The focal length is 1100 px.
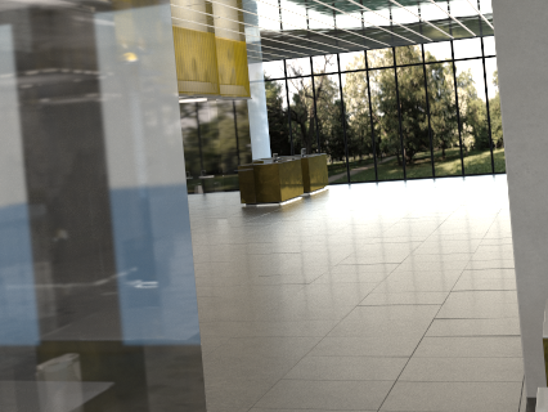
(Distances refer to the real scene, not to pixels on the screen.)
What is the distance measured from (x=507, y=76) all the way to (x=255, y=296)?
8.33 metres

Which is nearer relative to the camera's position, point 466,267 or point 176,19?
point 466,267

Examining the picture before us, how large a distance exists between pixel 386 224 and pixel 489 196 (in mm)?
8411

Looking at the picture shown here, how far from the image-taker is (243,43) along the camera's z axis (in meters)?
39.4

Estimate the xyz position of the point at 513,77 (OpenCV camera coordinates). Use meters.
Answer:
(2.15, -1.19, 10.70)

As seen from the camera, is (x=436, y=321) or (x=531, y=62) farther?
(x=436, y=321)

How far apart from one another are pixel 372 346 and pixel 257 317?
9.58 ft

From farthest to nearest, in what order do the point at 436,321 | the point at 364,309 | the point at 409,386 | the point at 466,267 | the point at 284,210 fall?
the point at 284,210
the point at 466,267
the point at 364,309
the point at 436,321
the point at 409,386

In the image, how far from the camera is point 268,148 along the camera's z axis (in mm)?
51211

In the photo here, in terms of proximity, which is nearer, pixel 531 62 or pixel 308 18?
pixel 531 62

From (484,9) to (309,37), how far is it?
6692mm

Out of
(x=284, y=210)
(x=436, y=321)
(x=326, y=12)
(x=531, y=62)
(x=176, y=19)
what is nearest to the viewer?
(x=531, y=62)

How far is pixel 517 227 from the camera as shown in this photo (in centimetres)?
1081

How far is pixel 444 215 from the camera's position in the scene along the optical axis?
1219 inches

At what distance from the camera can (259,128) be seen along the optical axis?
49.9 m

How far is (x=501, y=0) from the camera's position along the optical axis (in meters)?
10.7

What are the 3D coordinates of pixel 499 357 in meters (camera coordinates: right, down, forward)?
(2.36, 1.62, 12.72)

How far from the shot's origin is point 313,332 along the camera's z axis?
48.4 ft

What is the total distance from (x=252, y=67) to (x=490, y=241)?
2694cm

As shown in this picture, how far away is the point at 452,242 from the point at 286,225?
25.3 ft

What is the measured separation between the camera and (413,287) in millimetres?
18194

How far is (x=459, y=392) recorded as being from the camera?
11.2 meters

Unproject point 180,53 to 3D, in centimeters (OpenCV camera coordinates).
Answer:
(-267, -438, 3146)
